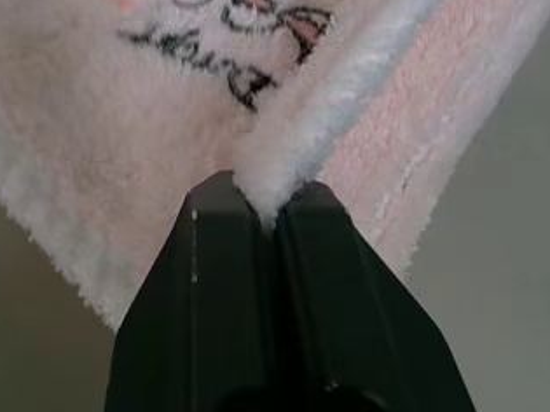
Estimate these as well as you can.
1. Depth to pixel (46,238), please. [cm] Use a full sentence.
From the lens, pixel (46,238) is about 11.3 cm away.
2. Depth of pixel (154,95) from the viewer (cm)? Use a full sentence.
The distance between the camera and pixel (154,95) comes out to 12.3 cm.
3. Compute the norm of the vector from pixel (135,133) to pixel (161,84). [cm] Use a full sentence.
The segment joining pixel (135,133) and pixel (161,84) has a length of 1.1 cm.
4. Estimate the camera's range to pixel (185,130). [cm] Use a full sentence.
Looking through the camera, pixel (185,130) is about 11.9 cm away.
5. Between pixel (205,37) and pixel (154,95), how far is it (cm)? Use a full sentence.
Pixel (154,95) and pixel (205,37) are 1.6 cm apart.
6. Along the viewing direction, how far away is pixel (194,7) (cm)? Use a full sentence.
In camera coordinates, pixel (194,7) has a depth of 13.2 cm.
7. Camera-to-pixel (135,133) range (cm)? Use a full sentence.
Relative to the camera, pixel (135,133) sits at a depth of 11.9 cm.
